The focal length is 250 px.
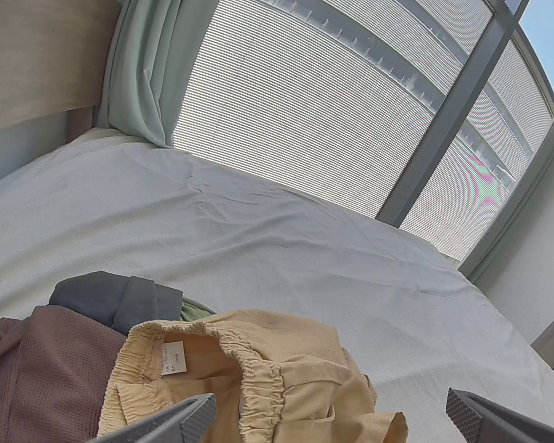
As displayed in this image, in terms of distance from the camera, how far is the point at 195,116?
41.04 inches

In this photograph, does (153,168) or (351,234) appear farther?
(351,234)

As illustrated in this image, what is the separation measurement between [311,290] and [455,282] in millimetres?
914

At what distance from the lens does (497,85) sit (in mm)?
1123

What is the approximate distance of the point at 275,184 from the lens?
111.1cm

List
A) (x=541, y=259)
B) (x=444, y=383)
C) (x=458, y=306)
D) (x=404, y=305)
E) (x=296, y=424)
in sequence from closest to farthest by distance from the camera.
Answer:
(x=296, y=424), (x=444, y=383), (x=404, y=305), (x=458, y=306), (x=541, y=259)

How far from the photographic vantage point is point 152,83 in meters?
0.841

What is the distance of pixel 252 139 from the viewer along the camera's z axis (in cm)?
115.2

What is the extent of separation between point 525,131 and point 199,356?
2.392 metres

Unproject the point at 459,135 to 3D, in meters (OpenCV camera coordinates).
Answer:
(1.070, -0.582, 1.242)

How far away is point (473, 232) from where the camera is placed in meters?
1.629

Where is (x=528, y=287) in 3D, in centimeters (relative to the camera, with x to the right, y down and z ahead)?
(191.3, 41.9, 123.2)

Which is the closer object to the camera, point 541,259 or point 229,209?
point 229,209

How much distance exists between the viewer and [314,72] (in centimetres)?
107.1

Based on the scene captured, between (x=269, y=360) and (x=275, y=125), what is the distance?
113.4 centimetres

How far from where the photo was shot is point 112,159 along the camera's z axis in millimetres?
660

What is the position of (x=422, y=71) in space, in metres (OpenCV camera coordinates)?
(0.747, -0.877, 1.144)

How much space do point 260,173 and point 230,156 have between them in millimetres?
166

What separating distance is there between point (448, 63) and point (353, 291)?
1504 millimetres

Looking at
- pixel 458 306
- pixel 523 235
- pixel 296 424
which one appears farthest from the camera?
pixel 523 235

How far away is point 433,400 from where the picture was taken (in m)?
0.285

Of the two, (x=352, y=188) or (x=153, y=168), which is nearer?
(x=153, y=168)

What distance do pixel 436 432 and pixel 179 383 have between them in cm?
36.8
